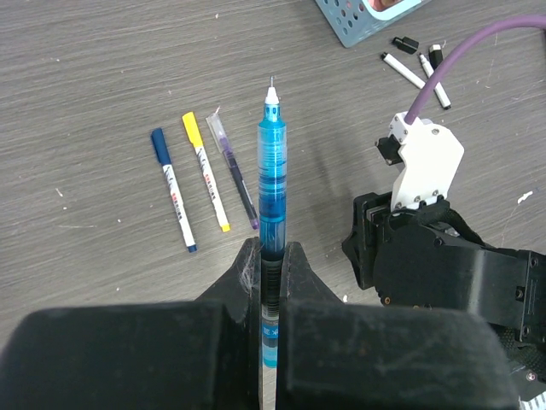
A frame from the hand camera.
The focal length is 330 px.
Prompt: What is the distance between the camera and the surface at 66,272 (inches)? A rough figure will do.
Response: The depth is 14 in.

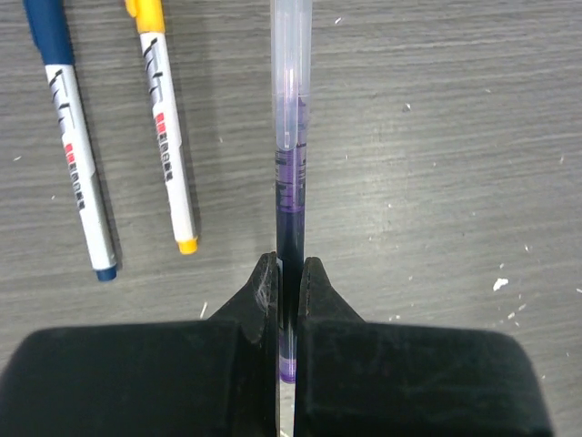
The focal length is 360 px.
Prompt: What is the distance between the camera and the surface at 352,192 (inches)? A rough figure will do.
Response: The depth is 8 in.

